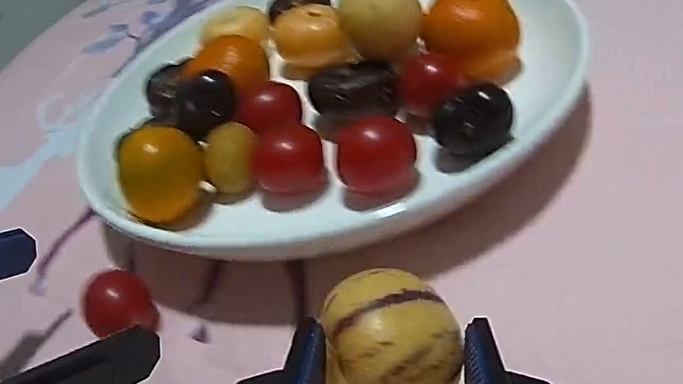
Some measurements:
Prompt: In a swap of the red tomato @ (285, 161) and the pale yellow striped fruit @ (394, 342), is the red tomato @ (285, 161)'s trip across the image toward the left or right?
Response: Right

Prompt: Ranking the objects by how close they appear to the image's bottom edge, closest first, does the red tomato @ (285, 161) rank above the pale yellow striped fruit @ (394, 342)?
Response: No

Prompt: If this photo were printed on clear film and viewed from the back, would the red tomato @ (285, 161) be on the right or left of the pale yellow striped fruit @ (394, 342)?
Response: Right

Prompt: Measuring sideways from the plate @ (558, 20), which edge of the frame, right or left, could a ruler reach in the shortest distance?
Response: Right

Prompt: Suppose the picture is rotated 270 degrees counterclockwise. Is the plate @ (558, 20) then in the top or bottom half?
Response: Bottom

